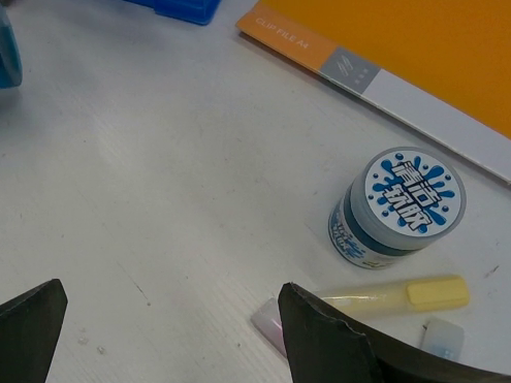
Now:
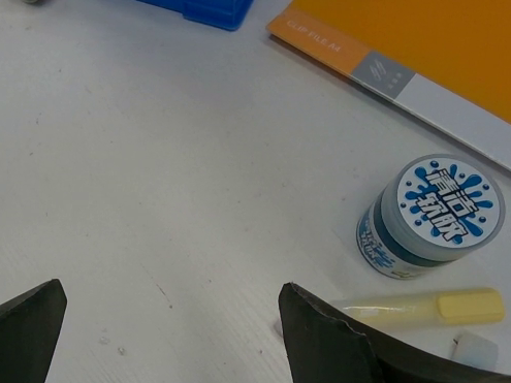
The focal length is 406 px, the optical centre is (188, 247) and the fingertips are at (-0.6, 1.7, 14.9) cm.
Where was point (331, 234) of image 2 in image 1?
[304, 228]
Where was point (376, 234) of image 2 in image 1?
[346, 226]
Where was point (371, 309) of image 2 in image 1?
[344, 298]
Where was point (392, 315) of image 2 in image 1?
[364, 304]
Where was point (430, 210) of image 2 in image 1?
[396, 201]
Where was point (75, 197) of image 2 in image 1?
[50, 198]
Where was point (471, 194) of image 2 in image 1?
[434, 185]
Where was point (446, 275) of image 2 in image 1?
[414, 263]
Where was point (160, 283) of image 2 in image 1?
[137, 281]
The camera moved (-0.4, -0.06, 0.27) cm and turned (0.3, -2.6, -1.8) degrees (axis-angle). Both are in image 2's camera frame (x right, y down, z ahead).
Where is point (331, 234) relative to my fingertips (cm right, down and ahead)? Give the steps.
In image 1: (304, 228)
Lens distortion: small
With the camera's turn undone = (304, 228) rotated by (-0.3, 2.6, 1.8) degrees = (325, 234)
Disparity in x = 325 - 331 = -6 px, too small to triangulate
Depth ~ 30.8 cm
Right of the camera ~ 11.0 cm
Down from the camera ~ -1.0 cm
Offset = (right, down, depth) - fingertips = (11.0, -1.0, 30.8) - (-0.6, 1.7, 14.9) = (11.6, -2.7, 15.9) cm
Between the fingers? no
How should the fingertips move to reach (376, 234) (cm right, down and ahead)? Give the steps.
In image 1: (346, 226)
Lens distortion: small
With the camera's turn undone = (346, 226) rotated by (-0.3, 2.6, 1.8) degrees = (368, 233)
Disparity in x = 368 - 376 = -8 px, too small to triangulate
Depth ~ 26.9 cm
Right of the camera = (x - centre x) * depth / focal length = (376 - 188) * 26.9 / 406 = 12.5 cm
Down from the camera = (y - centre y) * depth / focal length = (234 - 247) * 26.9 / 406 = -0.9 cm
Offset = (right, down, depth) - fingertips = (12.5, -0.9, 26.9) - (-0.6, 1.7, 14.9) = (13.1, -2.6, 12.0) cm
Between the fingers? no
